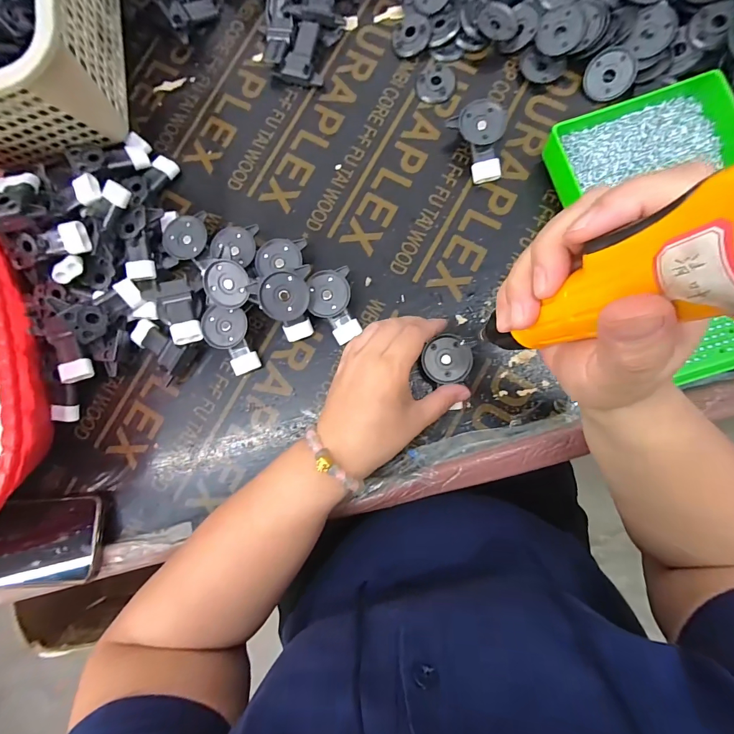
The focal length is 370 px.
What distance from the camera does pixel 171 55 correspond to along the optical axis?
0.407 m

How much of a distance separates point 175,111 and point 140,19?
0.114 metres

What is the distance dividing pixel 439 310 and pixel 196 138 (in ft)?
1.053

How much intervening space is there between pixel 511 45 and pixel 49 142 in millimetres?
468

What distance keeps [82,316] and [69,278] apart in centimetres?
3.7

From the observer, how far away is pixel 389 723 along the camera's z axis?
0.176 meters

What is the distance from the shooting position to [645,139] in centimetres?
33.2

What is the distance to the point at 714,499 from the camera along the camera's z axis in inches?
9.16

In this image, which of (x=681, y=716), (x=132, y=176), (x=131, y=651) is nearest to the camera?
(x=681, y=716)

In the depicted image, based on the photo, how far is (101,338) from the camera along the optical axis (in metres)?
0.341

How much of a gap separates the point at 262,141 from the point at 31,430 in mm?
349

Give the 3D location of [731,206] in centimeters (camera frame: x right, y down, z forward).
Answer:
(10.3, -4.5, 10.3)

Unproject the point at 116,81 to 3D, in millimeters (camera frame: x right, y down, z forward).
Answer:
(-248, -282, 362)

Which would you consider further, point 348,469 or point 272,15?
point 272,15

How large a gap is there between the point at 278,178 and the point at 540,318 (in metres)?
0.318

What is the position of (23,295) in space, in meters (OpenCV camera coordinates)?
(-0.328, -0.068, 0.349)

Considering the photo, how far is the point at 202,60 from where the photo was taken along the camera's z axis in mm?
407

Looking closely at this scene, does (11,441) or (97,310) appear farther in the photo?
(97,310)

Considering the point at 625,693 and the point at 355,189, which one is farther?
the point at 355,189

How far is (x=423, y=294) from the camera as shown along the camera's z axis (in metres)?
0.357

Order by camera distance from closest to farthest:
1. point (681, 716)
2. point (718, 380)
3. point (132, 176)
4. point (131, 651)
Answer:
point (681, 716) < point (131, 651) < point (718, 380) < point (132, 176)

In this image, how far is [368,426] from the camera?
271 millimetres

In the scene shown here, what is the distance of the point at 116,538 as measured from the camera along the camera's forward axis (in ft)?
1.165
